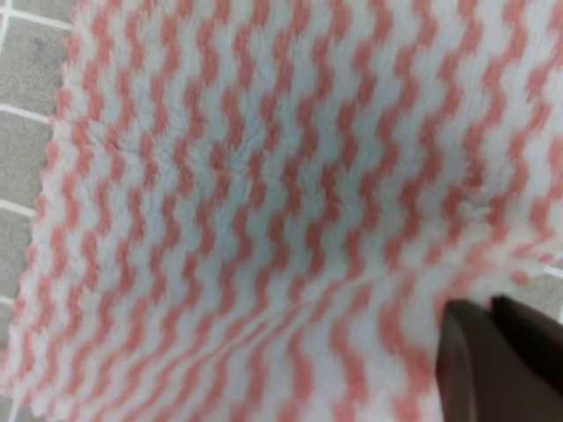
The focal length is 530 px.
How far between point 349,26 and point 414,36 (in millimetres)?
22

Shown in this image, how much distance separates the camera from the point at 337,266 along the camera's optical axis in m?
0.169

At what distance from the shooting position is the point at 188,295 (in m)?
0.178

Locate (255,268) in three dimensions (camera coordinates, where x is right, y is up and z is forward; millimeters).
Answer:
(-5, -14, 174)

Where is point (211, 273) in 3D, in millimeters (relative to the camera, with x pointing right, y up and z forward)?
(-20, -16, 177)

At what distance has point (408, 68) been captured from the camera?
17.7cm

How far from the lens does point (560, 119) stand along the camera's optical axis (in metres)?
0.162

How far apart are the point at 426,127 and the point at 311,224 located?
0.045 metres

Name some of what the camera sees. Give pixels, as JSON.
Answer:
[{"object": "towel", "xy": [265, 202]}]

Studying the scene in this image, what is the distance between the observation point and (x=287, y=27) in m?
0.187

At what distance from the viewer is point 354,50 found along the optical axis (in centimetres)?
18.2

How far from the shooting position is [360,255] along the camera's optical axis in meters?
0.167

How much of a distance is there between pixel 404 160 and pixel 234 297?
70 millimetres

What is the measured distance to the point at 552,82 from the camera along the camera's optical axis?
6.76 inches
